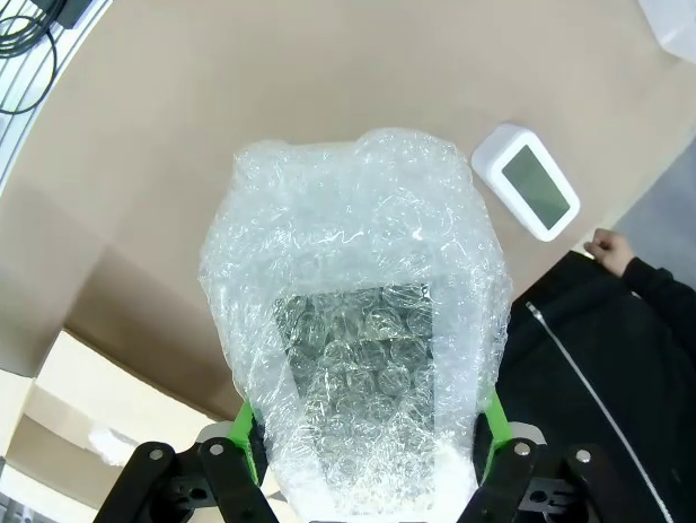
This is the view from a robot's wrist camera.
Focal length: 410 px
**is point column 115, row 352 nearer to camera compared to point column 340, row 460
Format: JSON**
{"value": false}

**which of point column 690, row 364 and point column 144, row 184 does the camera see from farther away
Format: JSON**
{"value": "point column 690, row 364"}

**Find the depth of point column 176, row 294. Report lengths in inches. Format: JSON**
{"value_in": 17.5}

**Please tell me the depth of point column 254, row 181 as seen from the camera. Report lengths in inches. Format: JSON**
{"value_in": 4.2}

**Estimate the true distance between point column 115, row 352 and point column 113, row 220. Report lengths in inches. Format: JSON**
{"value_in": 7.4}

